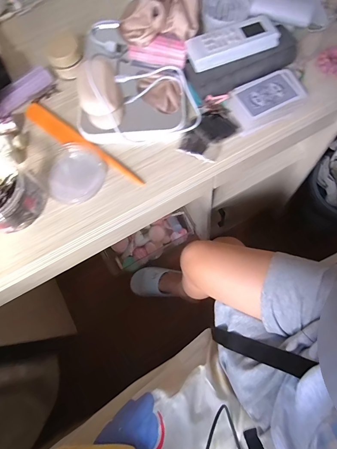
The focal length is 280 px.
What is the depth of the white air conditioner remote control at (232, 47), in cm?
38.9
